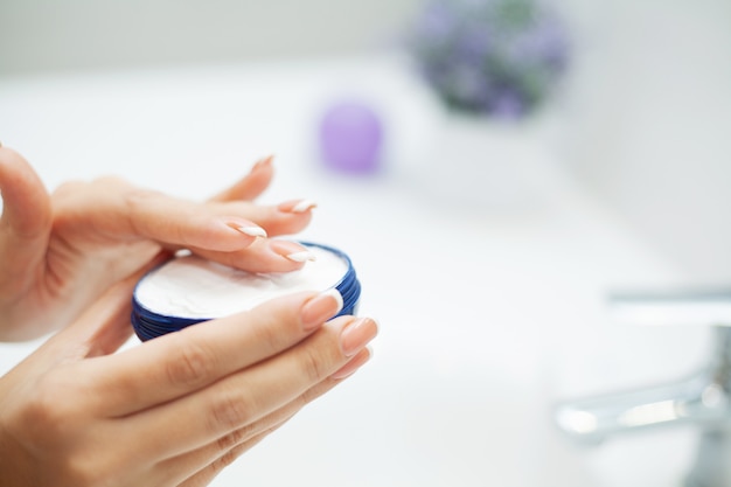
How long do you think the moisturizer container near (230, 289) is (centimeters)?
7.3cm

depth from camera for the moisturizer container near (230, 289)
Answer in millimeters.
378mm

